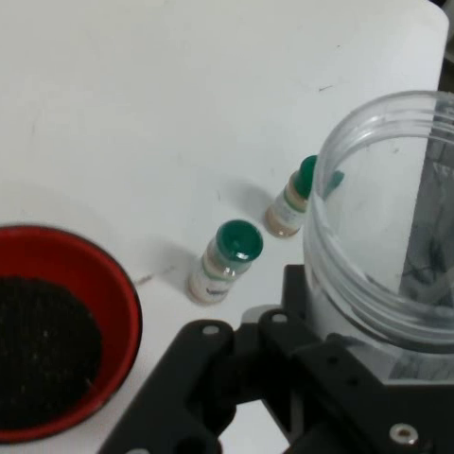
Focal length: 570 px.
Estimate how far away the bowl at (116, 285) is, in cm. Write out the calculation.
Real size ~ 14.0 cm
Edge pixels: (68, 232), (68, 428)
Apparent size = 428 - 232 = 196 px
Depth = focal length * real size / apparent size = 570 * 14.0 / 196 = 40.7 cm
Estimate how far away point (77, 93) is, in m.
0.553
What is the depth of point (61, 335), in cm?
42.5
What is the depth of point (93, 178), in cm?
51.9
